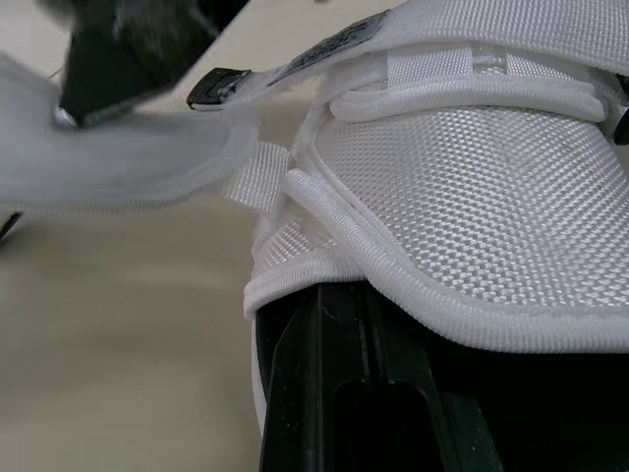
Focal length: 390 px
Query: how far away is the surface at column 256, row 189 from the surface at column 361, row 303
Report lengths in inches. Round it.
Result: 2 in.
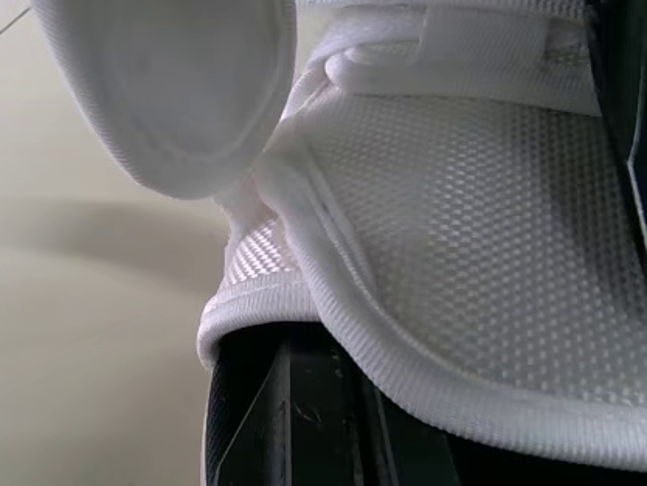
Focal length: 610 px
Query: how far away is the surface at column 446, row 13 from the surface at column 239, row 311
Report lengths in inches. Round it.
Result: 2 in.
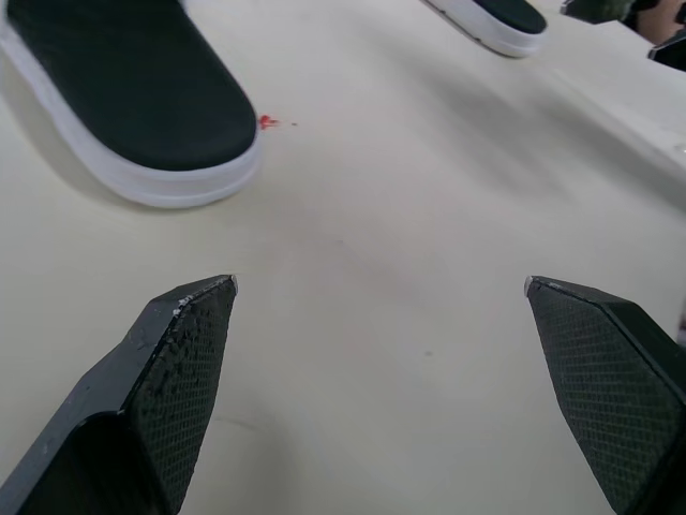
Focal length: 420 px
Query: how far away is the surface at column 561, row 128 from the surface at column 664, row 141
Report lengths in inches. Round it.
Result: 6 in.
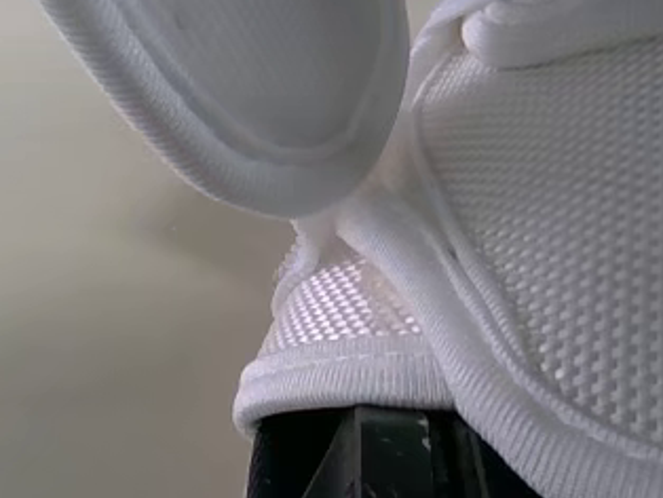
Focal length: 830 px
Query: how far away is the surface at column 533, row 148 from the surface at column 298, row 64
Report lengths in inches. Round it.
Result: 1 in.
